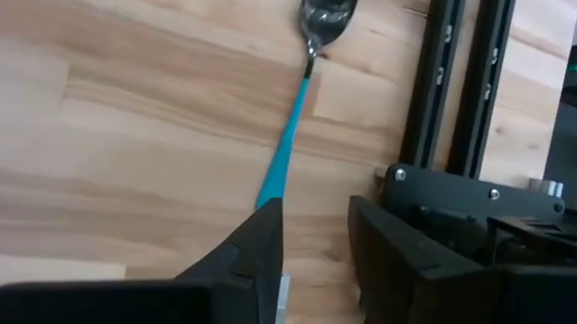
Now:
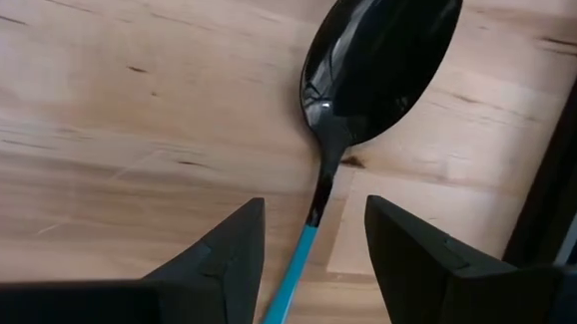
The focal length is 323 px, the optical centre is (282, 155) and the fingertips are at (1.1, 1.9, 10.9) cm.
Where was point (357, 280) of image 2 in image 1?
[330, 122]
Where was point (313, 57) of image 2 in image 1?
out of view
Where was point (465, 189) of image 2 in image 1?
[380, 78]
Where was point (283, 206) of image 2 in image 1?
[290, 73]
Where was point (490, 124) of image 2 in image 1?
[388, 45]
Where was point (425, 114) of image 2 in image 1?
[356, 36]
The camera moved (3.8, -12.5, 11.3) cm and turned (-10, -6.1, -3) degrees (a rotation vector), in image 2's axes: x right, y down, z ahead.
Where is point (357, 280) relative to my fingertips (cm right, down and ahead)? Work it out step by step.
Match in image 1: (330, 122)
Lens distortion: small
Without the rotation = (330, 122) rotated by (10, 6.1, 3) degrees = (371, 66)
Parallax in y = 66 - 280 = -214 px
Pixels from centre = 66 - 155 = -89 px
Depth = (focal length · move down - pixels from centre · move ahead) / parallax = (323 · (-12.5) - (-89) · 11.3) / (-214) = (-4037.5 - (-1005.7)) / (-214) = -3031.8 / (-214) = 14.2 cm
Right of the camera = (x - centre x) · depth / focal length = (357 - 282) · 14.2 / 323 = 3.3 cm
Down from the camera = (y - centre y) · depth / focal length = (280 - 155) · 14.2 / 323 = 5.5 cm
Offset = (right, down, depth) - fingertips = (3.3, 5.5, 14.2) - (1.1, 1.9, 10.9) = (2.2, 3.6, 3.3) cm
Between the fingers? no
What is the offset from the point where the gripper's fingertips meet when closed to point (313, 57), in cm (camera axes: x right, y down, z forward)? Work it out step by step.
Match in image 1: out of view, so can't triangulate
Depth by eye ≈ 9.9 cm
Right of the camera = (x - centre x) · depth / focal length = (313 - 282) · 9.9 / 323 = 1.0 cm
Down from the camera = (y - centre y) · depth / focal length = (57 - 155) · 9.9 / 323 = -3.0 cm
Offset = (right, down, depth) - fingertips = (1.0, -3.0, 9.9) - (1.1, 1.9, 10.9) = (-0.1, -4.9, -1.0) cm
Between the fingers? no
